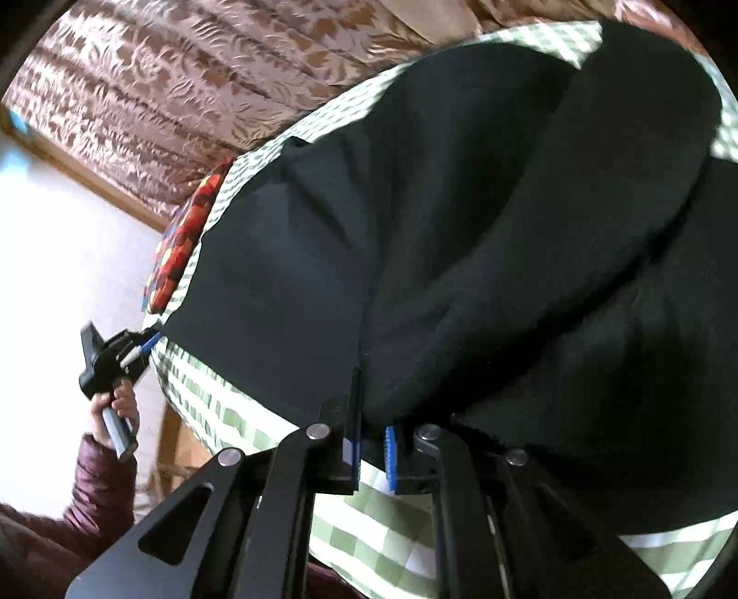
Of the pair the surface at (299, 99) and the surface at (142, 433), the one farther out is the surface at (142, 433).
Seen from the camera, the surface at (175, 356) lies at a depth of 35.7 centimeters.
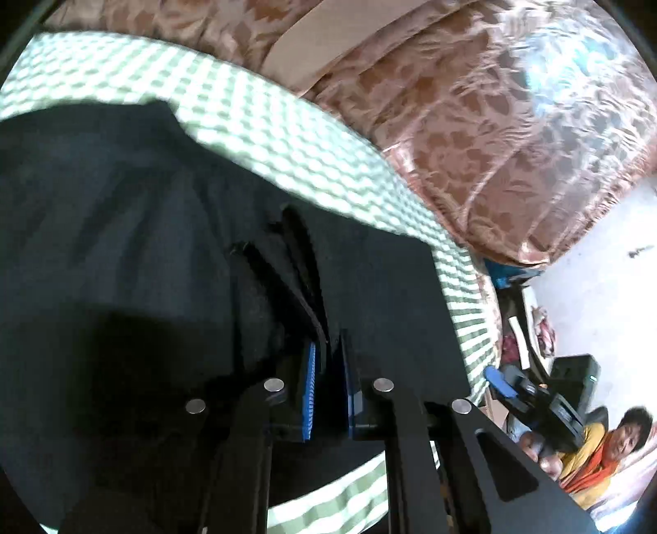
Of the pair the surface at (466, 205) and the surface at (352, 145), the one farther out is the surface at (466, 205).
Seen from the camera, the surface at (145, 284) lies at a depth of 9.6 centimeters.
